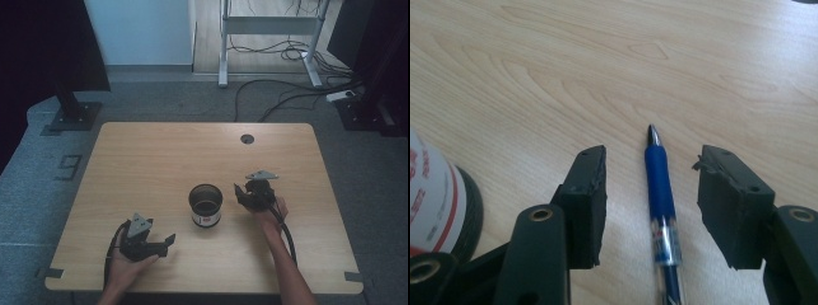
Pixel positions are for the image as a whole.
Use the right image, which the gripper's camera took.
est. distance the pale wooden table seen at 756,82 to the blue pen seen at 660,191	0.104 m
the blue pen seen at 660,191 range from camera	0.131 m
larger camera distance pixel 568,19 or the pale wooden table seen at 756,82	pixel 568,19
pixel 628,206/pixel 629,66 closer to camera	pixel 628,206
